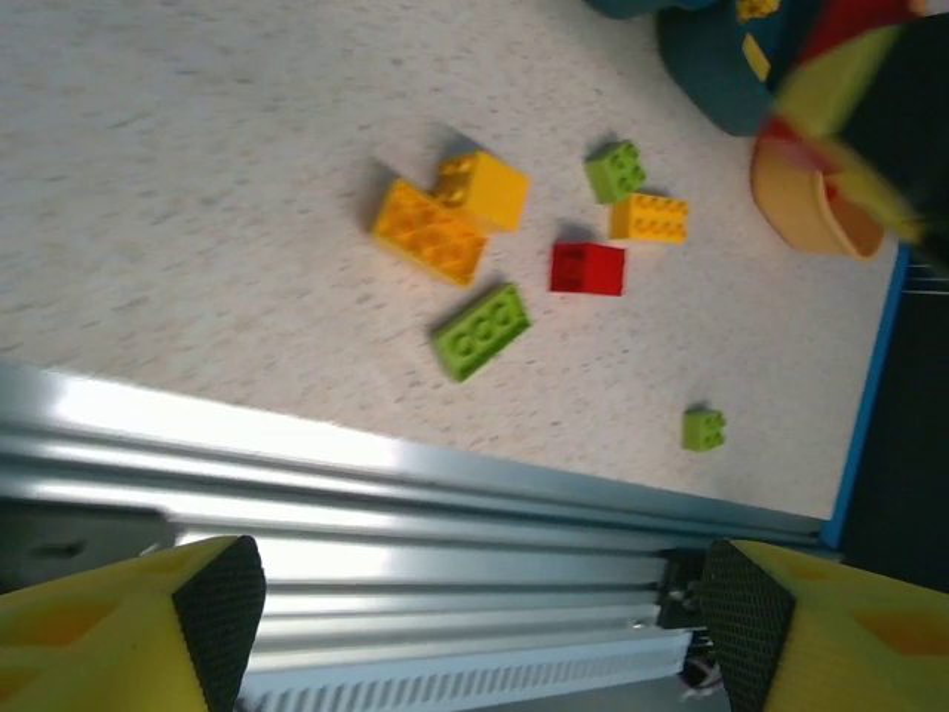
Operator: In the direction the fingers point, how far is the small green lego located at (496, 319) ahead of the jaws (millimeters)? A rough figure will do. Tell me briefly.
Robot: 251 mm more.
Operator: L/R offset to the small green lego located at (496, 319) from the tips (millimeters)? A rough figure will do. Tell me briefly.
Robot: For the small green lego located at (496, 319): 7 mm right.
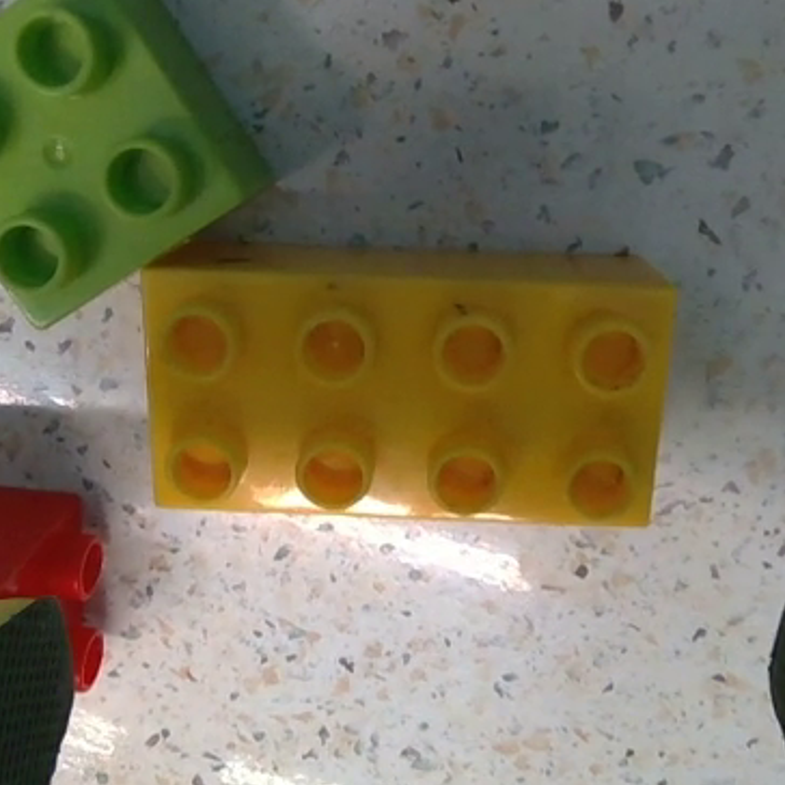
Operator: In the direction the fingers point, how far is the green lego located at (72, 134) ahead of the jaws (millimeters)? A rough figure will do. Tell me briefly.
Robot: 27 mm more.
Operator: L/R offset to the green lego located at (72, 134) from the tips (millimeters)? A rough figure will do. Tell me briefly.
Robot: For the green lego located at (72, 134): 39 mm left.
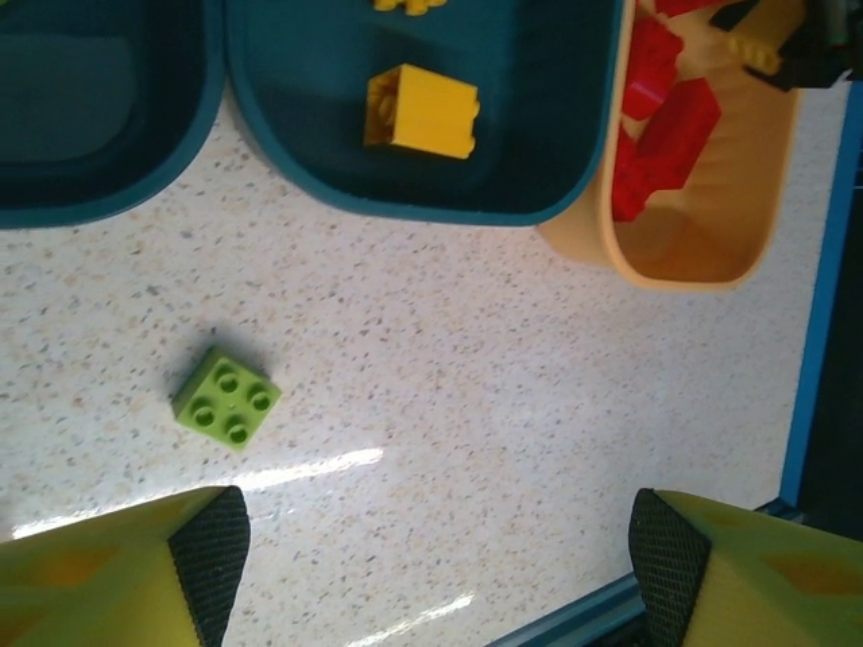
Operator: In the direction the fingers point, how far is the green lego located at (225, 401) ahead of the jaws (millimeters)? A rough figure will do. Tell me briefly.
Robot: 109 mm more.
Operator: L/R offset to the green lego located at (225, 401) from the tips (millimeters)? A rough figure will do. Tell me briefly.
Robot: For the green lego located at (225, 401): 88 mm left.
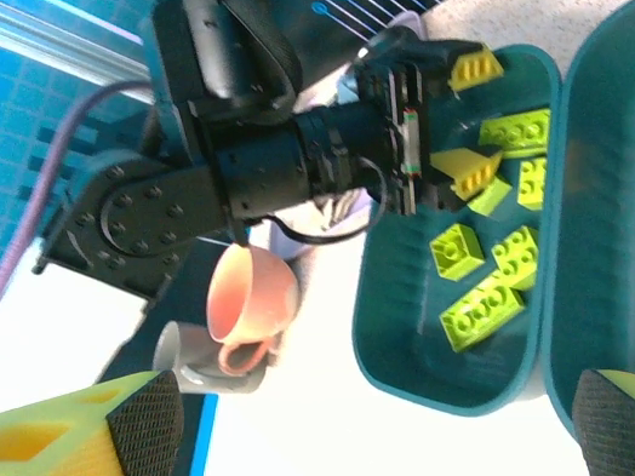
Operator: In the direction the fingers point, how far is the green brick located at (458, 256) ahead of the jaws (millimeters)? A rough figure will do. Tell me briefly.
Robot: 249 mm more.
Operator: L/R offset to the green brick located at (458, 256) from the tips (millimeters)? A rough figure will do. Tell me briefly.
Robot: For the green brick located at (458, 256): 66 mm right.
